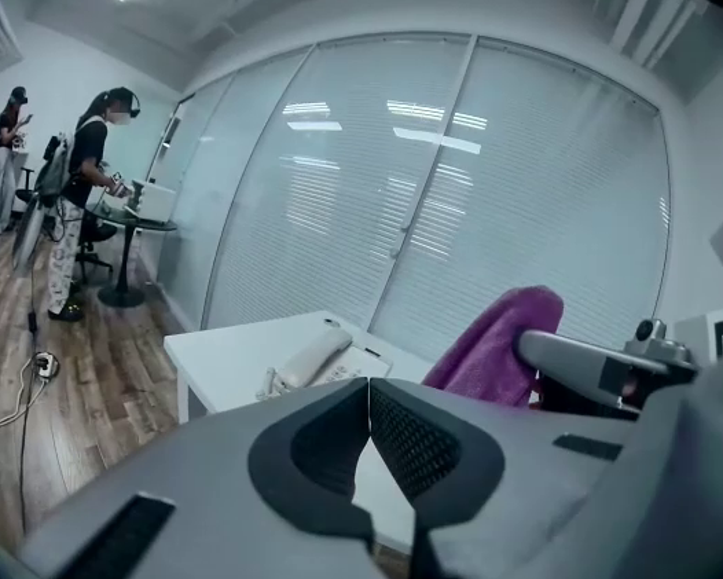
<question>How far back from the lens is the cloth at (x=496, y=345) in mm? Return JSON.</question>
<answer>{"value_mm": 131}</answer>
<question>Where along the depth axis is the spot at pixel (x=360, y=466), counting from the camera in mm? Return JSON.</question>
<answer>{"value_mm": 259}</answer>
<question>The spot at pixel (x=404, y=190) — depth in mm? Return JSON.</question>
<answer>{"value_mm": 754}</answer>
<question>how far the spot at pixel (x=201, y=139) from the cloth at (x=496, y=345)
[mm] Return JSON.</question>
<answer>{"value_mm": 2556}</answer>
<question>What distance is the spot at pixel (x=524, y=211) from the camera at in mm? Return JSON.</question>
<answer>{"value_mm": 597}</answer>
